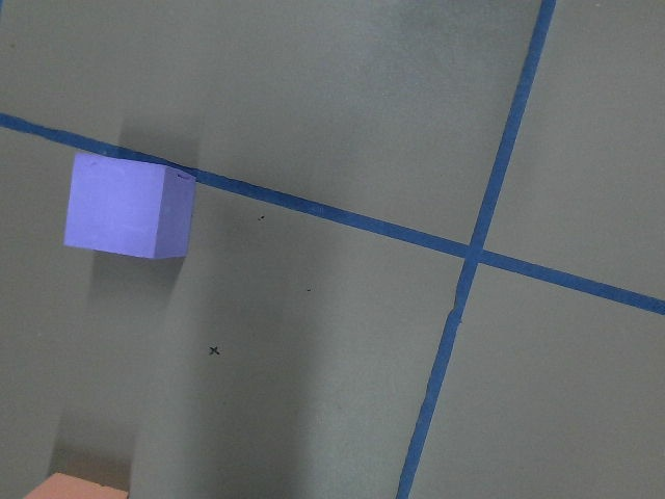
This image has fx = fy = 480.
Can you tell how far the spot at pixel (194, 281) is from the camera (inches)? Answer: around 14.2 inches
Are the camera and the spot at pixel (584, 343) less than 7 inches apart? Answer: nope
Measure how far the spot at pixel (40, 403) and the spot at pixel (349, 183) are from each other. Give it in inches. Answer: around 11.4 inches
In three-dimensional space, how far apart are the spot at pixel (323, 106) and the spot at pixel (459, 137) (inches)? Answer: around 4.0 inches
From this vantage point, how far off is the spot at pixel (323, 106) (inches)? Answer: around 14.0 inches
Can you tell how far the spot at pixel (40, 403) is from the camera (inches)? Answer: around 14.4 inches
what is distance of the spot at pixel (459, 137) to the camera
Give it in inches. Answer: around 13.9 inches
Camera-to-spot at pixel (411, 96) range (inches)? Answer: around 13.9 inches
